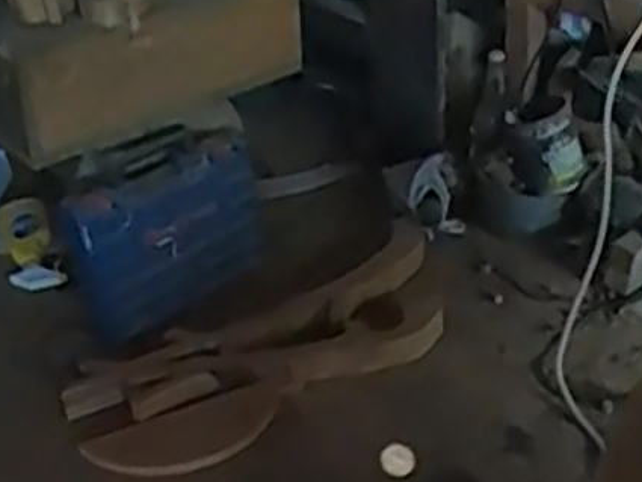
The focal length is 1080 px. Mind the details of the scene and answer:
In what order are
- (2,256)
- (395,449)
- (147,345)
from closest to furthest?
(395,449) → (147,345) → (2,256)

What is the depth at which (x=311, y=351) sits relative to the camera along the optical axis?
4.993 feet

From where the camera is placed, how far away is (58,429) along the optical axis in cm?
145.7

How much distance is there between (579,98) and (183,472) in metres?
0.880

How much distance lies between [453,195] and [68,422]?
27.88 inches

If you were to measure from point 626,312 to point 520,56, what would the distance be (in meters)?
0.432

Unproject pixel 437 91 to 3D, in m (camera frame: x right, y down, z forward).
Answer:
(0.191, -0.245, 1.773)

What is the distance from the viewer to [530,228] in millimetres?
1705

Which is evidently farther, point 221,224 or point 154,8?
point 221,224

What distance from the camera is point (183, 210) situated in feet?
5.018

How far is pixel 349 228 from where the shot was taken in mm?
1730

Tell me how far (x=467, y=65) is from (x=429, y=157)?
0.167m

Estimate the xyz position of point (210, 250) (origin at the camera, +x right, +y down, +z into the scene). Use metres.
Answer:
(-0.165, 0.014, 1.613)

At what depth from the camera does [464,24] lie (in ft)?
5.841

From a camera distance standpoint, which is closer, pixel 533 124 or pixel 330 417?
pixel 330 417

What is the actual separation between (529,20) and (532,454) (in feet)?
2.203

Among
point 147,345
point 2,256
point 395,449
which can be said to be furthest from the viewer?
point 2,256

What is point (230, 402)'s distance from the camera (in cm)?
145.3

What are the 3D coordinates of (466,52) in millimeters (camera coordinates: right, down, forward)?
(241, -314, 1799)

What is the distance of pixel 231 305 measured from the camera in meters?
1.562

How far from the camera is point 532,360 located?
62.26 inches

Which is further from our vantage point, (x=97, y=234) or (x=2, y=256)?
(x=2, y=256)

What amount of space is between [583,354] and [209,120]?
0.649 metres
